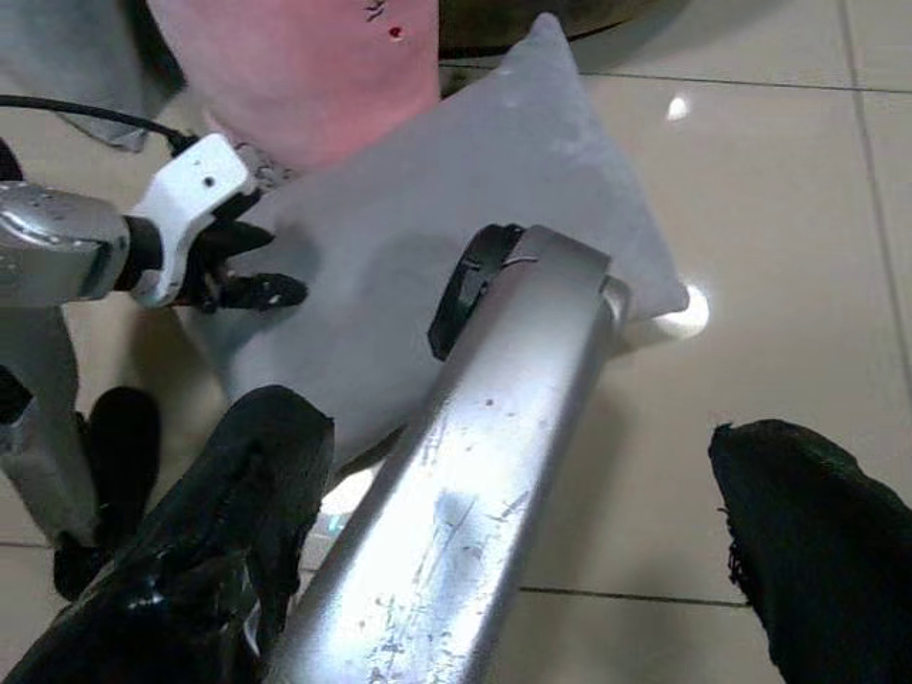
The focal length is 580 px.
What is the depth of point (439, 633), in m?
0.157
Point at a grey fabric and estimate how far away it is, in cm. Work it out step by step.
Pixel: (375, 228)
Edge pixels: (212, 360), (622, 157)
Span in the image = sqrt((622 - 212)**2 + (360 - 157)**2) = 458 px
Physical span ~ 41.0 cm
Distance = focal length * physical span / span in the image = 580 * 41.0 / 458 = 51.9 cm
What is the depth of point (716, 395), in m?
0.539
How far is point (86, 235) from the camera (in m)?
0.325
